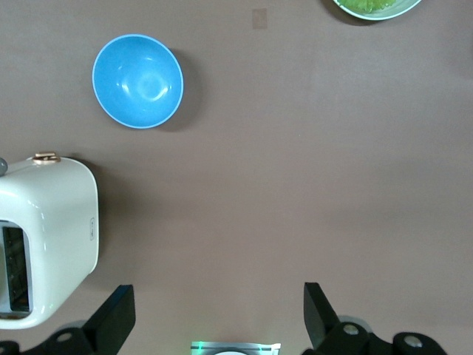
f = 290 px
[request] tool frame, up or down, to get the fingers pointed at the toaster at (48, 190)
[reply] up
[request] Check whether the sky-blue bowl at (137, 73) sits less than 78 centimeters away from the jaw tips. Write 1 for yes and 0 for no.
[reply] 1
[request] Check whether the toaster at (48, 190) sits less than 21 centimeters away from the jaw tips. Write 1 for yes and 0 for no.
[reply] 0
